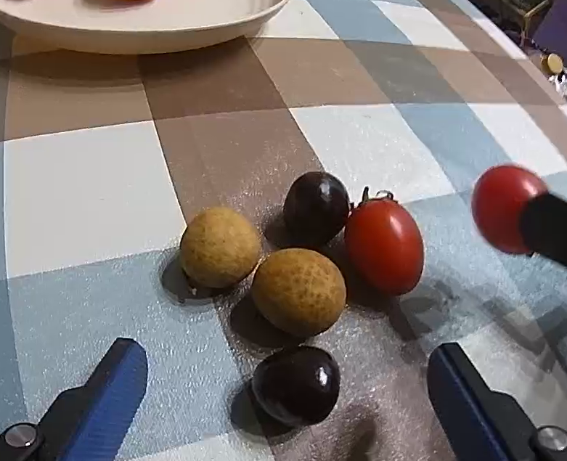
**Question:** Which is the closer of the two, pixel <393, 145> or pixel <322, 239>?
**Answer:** pixel <322, 239>

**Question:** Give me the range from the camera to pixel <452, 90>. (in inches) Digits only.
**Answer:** 10.7

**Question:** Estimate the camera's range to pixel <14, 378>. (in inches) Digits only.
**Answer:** 4.3

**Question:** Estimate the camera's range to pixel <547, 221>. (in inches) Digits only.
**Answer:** 4.7

